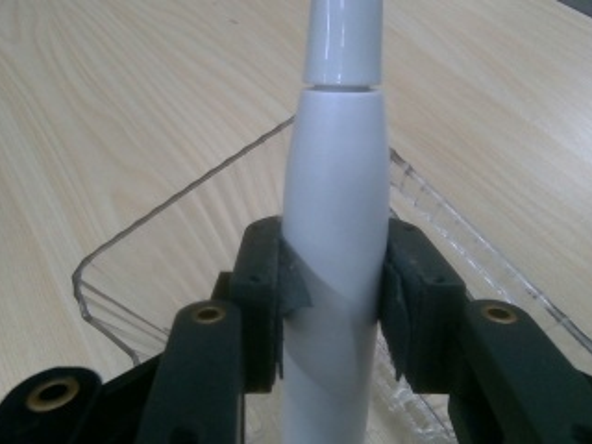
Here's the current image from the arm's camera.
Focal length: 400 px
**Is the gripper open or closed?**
It is closed on a white object, with a jaw on each side of it.

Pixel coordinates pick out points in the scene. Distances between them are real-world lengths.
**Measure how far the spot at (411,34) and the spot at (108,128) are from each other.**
Approx. 23.3 centimeters.

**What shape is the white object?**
Long and rounded, narrowing towards the top

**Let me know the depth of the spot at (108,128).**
Approx. 27.7 centimeters.

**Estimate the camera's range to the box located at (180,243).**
Approx. 22.9 centimeters.

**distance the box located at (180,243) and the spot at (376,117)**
Approx. 17.8 centimeters.

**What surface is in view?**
It is a light, wood-grained surface, like a tabletop.

